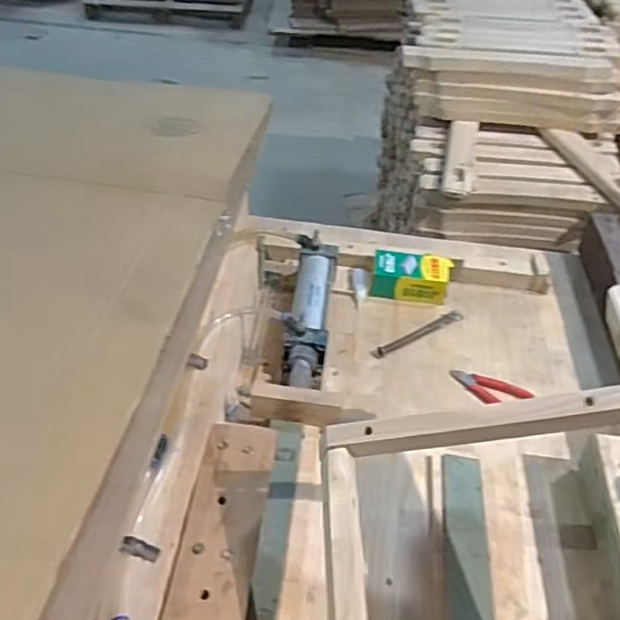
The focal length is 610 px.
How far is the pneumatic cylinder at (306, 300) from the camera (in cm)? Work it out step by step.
Edges: (316, 231), (297, 388)
Real size ≈ 23.6 cm
Size in pixels = √((316 - 297)² + (388 - 231)²) = 158 px
Distance from the camera = focal length · real size / size in pixels = 610 · 23.6 / 158 = 91.1 cm
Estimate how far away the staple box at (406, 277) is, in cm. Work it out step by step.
Edges: (372, 272), (449, 281)
Real size ≈ 12.8 cm
Size in pixels = √((449 - 372)² + (281 - 272)²) = 78 px
Distance from the camera = focal length · real size / size in pixels = 610 · 12.8 / 78 = 100.1 cm
